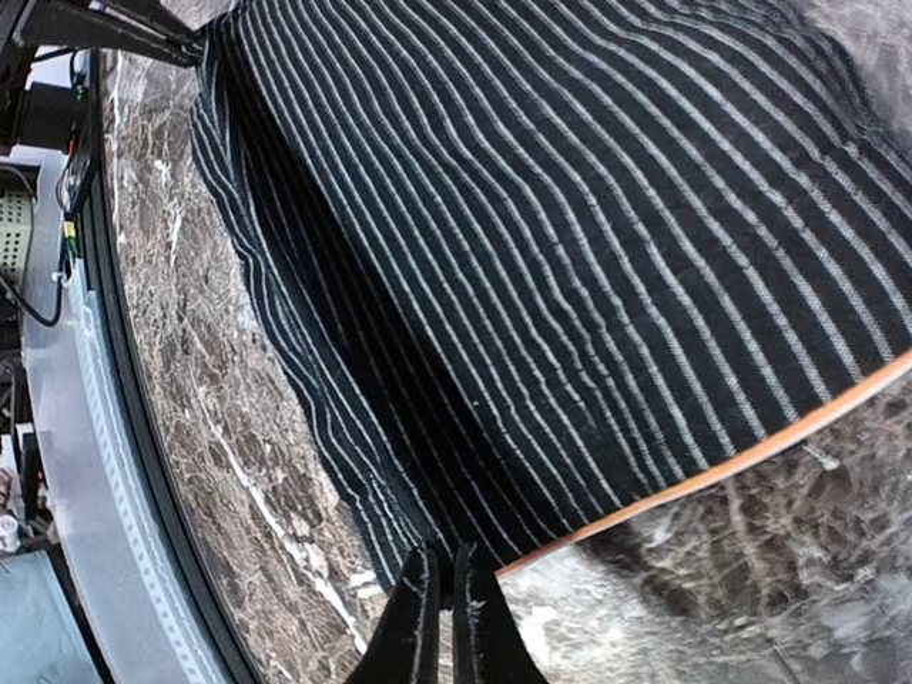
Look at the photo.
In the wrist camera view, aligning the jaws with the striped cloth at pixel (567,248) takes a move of 26 mm to the right and 62 mm up.
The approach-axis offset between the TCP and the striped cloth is 38 mm.
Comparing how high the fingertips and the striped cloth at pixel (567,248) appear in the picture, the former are lower.
